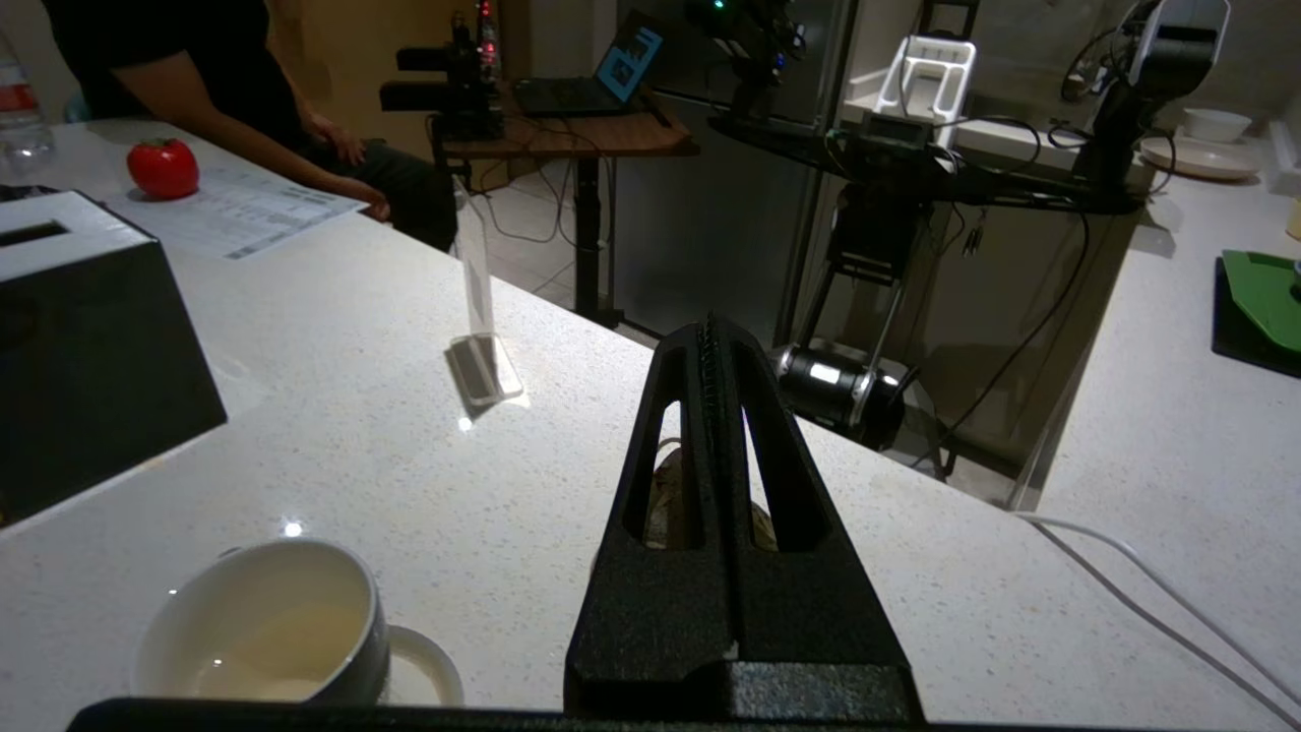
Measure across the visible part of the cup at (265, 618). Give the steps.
Actual span ≈ 9.3 cm
Edges: (157, 615), (385, 623)
Span in pixels = √((385 - 157)² + (623 - 615)²) = 228 px
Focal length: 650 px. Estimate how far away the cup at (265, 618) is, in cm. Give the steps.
Distance = focal length × actual span / span in pixels = 650 × 9.3 / 228 = 26.5 cm
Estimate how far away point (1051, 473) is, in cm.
49.8
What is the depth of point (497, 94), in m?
1.537
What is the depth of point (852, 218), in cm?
118.8
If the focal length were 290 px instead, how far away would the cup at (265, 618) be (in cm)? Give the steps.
Distance = focal length × actual span / span in pixels = 290 × 9.3 / 228 = 11.8 cm
